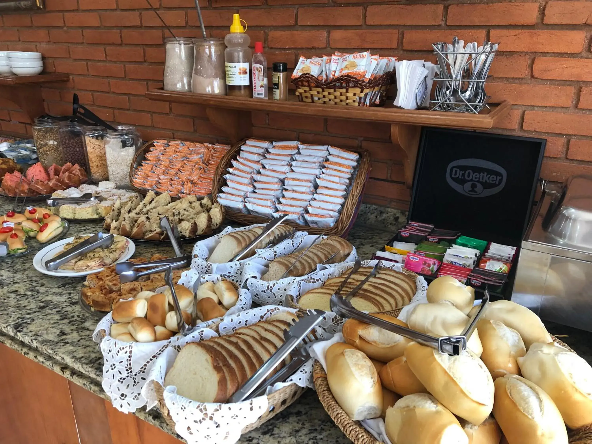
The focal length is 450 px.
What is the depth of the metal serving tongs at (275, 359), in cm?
73.6
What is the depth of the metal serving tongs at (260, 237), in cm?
125.6
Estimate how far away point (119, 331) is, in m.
0.891
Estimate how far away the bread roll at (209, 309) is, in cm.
94.7
